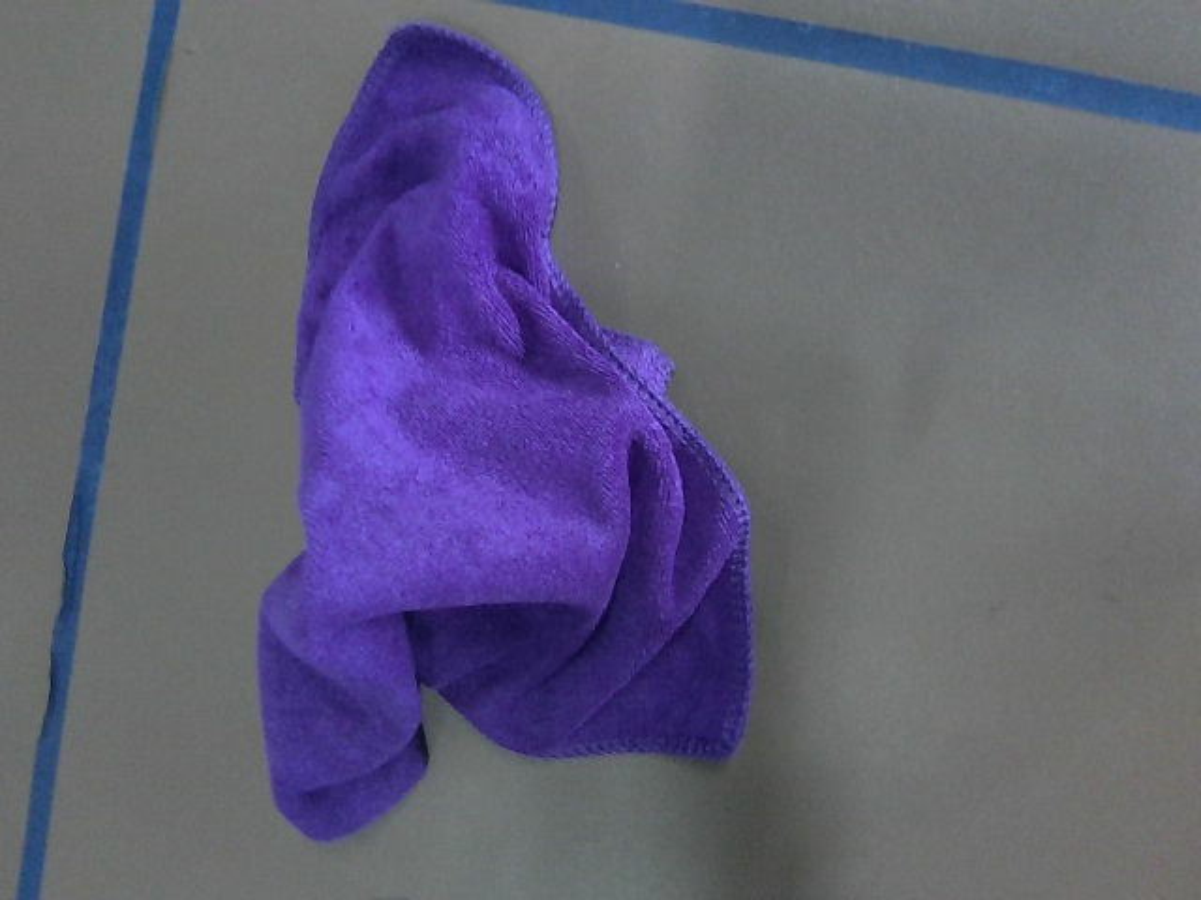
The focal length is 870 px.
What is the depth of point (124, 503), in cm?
31.2
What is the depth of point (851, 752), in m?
0.273
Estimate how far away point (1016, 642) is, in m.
0.261
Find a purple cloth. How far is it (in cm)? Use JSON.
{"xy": [528, 533], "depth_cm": 22.5}
